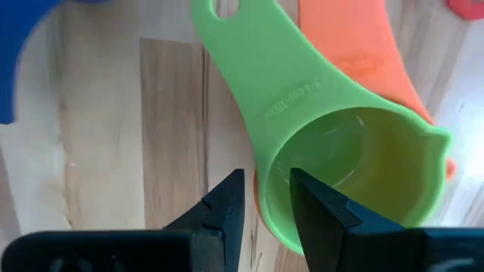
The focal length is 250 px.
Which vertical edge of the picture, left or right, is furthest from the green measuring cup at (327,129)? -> left
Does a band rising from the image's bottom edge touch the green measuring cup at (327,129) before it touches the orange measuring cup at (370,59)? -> yes
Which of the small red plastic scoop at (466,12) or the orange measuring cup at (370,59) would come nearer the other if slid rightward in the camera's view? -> the orange measuring cup
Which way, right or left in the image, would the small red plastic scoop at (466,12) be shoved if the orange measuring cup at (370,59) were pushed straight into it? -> right
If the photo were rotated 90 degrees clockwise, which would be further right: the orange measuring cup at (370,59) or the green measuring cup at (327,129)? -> the orange measuring cup
